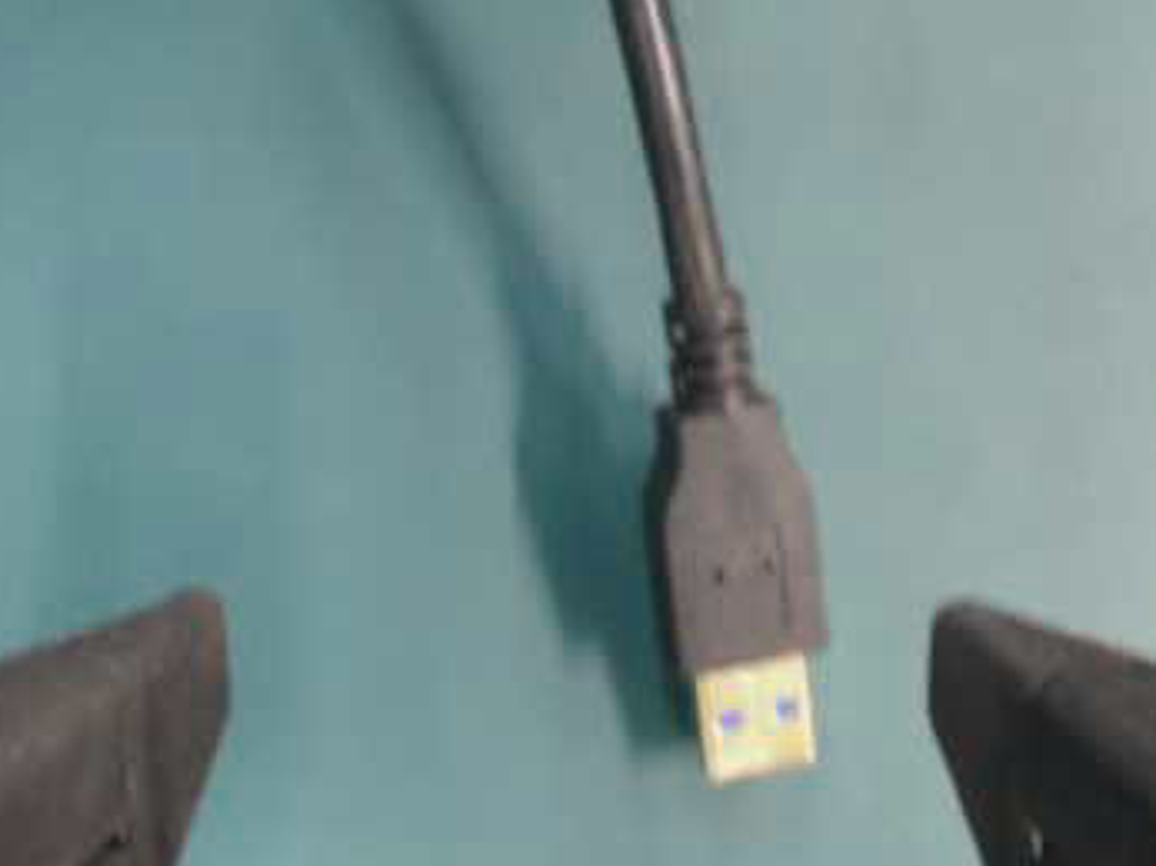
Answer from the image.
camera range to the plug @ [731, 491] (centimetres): 20.9
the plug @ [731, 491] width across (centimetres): 1.6
